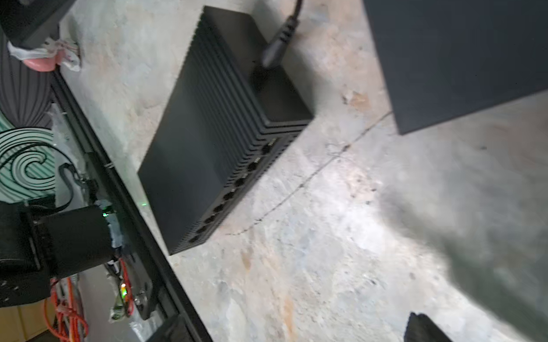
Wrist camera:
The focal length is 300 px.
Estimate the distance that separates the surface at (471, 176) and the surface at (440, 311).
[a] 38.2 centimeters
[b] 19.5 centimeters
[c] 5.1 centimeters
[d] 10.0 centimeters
c
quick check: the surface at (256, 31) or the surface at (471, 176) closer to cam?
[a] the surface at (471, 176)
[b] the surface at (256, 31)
a
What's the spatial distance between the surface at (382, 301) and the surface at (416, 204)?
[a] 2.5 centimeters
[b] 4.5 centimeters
b
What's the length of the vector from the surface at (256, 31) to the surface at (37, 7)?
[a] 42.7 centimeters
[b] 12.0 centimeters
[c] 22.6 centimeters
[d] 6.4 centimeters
b
